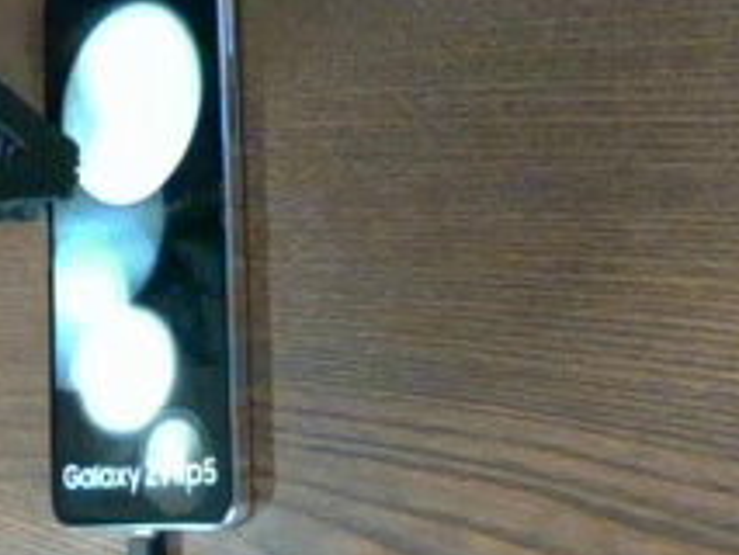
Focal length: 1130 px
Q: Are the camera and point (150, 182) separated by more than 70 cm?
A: No.
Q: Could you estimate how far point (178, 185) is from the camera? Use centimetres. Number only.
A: 30.4
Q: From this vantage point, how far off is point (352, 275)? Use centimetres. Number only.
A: 27.5
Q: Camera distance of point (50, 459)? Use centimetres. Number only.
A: 31.8
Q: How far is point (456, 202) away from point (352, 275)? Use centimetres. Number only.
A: 3.2
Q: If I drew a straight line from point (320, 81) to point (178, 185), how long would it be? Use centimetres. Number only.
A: 4.9
